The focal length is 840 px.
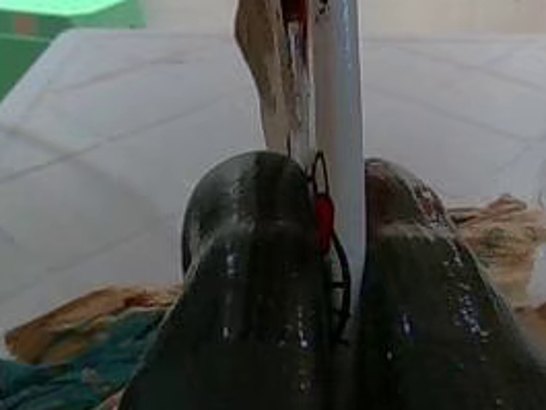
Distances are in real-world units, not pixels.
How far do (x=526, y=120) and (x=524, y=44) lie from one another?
0.242 metres

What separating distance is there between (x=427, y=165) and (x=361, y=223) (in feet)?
1.551

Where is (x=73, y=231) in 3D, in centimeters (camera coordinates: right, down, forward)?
(-10.8, 1.4, 45.4)

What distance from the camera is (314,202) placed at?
0.078m

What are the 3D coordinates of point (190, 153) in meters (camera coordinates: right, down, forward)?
(-0.055, -0.034, 0.553)

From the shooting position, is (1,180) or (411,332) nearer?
(411,332)

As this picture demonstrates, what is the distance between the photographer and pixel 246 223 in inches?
2.85

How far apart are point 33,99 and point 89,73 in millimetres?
76

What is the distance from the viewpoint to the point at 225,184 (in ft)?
0.266

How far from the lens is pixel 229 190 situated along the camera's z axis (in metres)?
0.079

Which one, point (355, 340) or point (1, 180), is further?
point (1, 180)

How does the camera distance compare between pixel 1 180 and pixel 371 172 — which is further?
pixel 1 180

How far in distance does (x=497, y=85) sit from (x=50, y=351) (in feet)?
1.649

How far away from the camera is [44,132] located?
1.902 ft

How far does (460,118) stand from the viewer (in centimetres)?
61.8

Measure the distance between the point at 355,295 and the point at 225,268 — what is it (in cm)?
1.2

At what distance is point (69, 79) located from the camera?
0.691 m

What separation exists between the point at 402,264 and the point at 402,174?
0.048 ft

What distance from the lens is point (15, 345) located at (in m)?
0.310

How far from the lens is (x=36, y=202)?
48.4 cm

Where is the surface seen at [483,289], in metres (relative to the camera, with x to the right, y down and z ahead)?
(0.017, 0.007, 0.070)
